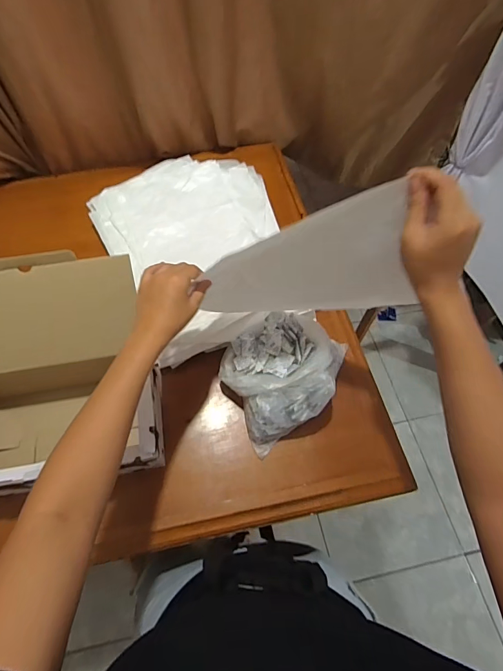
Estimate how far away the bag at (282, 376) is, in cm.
61.3
